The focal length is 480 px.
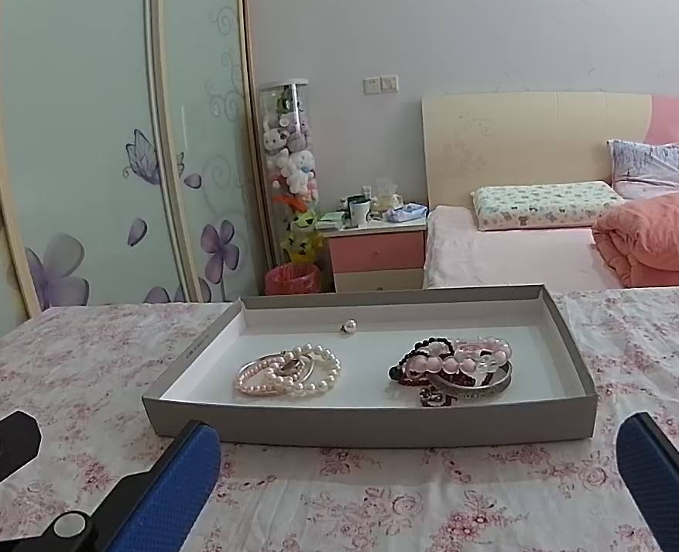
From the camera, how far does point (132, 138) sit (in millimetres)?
1492

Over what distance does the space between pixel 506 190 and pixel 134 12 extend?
173.8 cm

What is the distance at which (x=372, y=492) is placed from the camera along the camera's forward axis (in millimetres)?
264

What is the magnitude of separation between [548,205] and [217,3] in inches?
70.61

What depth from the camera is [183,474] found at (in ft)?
0.300

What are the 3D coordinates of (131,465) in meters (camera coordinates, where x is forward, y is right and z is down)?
(0.311, -0.159, 0.137)

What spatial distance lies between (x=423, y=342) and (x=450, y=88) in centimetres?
208.0

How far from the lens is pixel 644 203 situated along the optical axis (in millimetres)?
1242

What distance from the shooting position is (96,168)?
51.91 inches

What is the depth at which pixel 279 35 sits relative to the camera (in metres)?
2.270

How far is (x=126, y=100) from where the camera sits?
1445 millimetres

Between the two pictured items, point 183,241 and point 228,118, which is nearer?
point 183,241

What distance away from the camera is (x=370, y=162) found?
238.3 centimetres

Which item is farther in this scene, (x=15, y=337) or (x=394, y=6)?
(x=394, y=6)

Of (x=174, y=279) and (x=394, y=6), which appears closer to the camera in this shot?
(x=174, y=279)

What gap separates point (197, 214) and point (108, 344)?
143.4 cm

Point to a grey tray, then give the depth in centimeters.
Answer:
[371,424], 29.2 centimeters

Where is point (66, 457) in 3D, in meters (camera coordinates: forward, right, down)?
(0.322, -0.227, 0.142)
